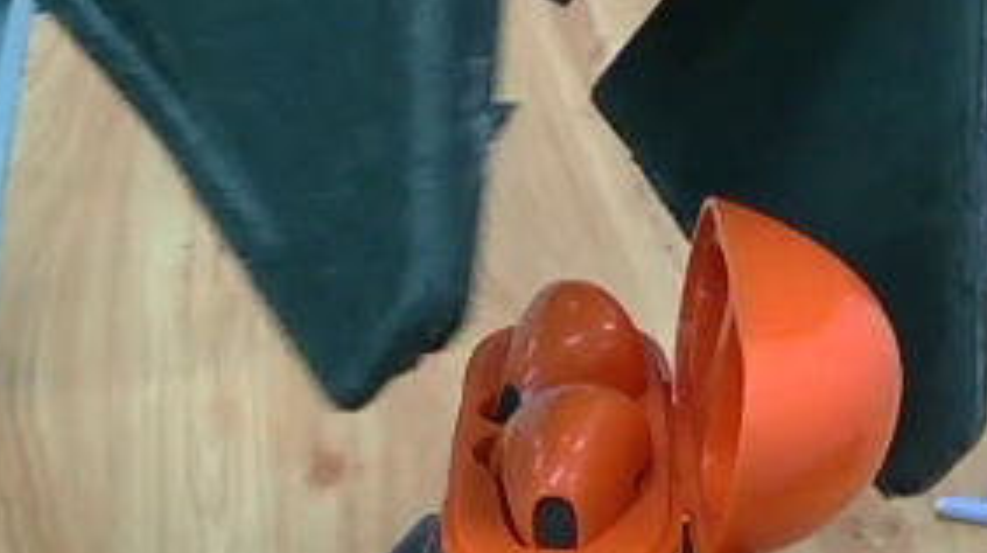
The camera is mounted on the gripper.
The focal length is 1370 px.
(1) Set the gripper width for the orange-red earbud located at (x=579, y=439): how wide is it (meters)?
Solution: 0.012 meters
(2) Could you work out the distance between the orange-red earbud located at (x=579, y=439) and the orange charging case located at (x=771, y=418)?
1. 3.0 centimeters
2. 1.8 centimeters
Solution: 2.
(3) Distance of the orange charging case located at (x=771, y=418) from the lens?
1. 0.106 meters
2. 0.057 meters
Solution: 1.
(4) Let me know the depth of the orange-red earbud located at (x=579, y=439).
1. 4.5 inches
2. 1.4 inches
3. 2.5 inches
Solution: 1.
